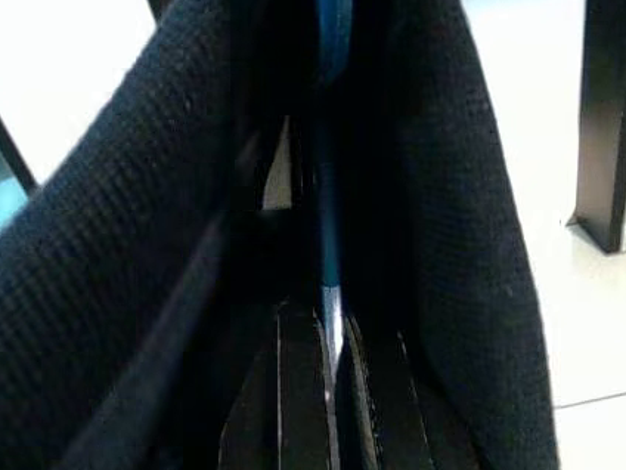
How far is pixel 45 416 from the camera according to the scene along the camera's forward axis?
66 millimetres

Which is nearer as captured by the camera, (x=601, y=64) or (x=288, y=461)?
(x=288, y=461)

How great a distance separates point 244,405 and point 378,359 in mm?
19

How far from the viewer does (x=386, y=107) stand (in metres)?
0.084

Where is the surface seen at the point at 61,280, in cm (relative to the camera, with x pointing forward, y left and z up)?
(6.7, 2.9, -0.5)

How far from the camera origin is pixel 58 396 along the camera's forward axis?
2.66 inches

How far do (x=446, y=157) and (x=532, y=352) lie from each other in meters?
0.036

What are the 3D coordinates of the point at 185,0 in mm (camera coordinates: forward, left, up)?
(74, 16, 30)

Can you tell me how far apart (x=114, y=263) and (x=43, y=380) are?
15 millimetres

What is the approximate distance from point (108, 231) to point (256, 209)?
0.124 ft

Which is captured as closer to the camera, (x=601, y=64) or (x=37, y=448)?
(x=37, y=448)

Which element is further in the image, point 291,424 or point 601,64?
point 601,64

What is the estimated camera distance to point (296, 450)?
7.0cm

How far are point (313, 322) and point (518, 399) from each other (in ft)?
0.102

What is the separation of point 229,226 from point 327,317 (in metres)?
0.021

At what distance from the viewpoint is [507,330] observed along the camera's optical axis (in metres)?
0.087

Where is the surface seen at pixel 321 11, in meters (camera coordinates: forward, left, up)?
(0.078, -0.001, 0.030)

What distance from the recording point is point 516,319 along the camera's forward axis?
9.0 cm

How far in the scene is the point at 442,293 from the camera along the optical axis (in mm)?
86

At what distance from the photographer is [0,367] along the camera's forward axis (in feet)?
0.207

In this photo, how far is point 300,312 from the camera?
0.087 metres
